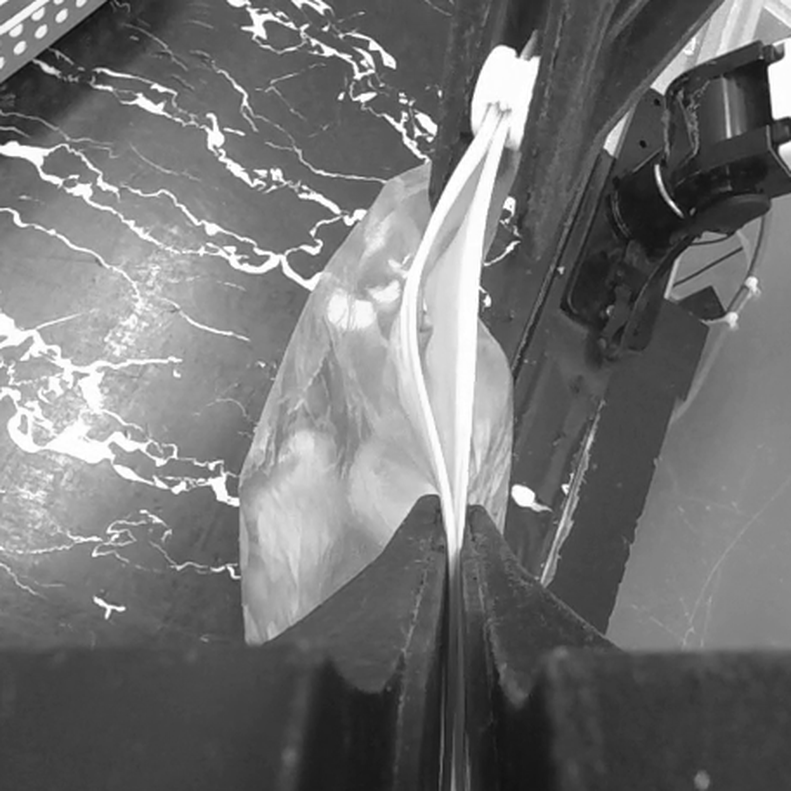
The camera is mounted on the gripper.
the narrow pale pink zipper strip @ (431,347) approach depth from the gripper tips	1 cm.
